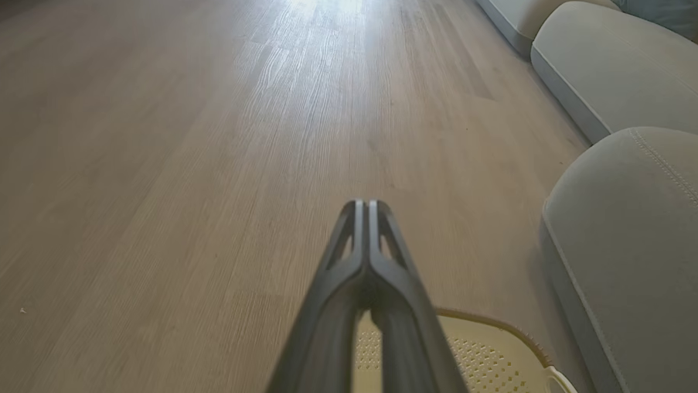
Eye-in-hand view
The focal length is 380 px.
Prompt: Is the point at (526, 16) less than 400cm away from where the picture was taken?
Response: Yes

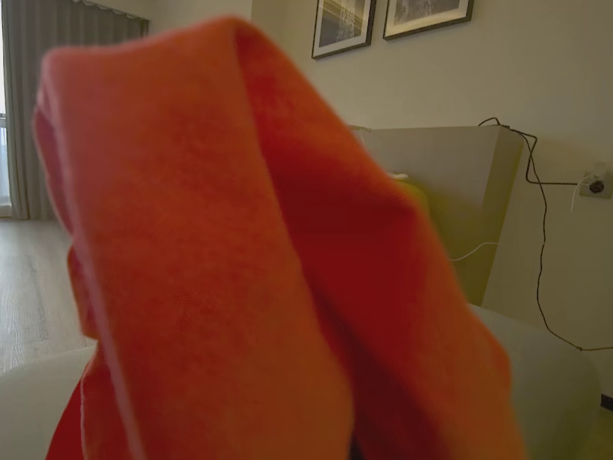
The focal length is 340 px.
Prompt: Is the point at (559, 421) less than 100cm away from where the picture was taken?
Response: Yes

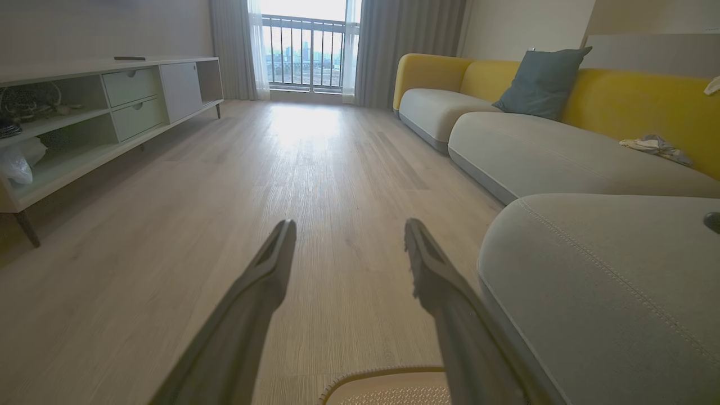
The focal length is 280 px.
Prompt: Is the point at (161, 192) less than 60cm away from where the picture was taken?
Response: No

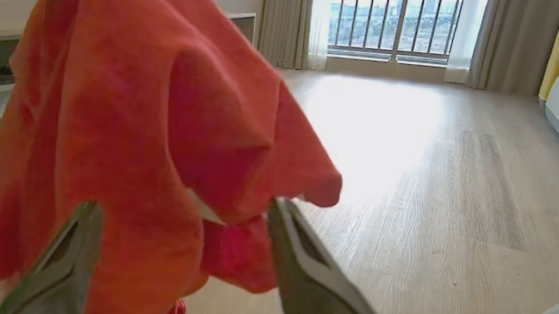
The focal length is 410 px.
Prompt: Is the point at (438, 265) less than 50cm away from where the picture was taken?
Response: No

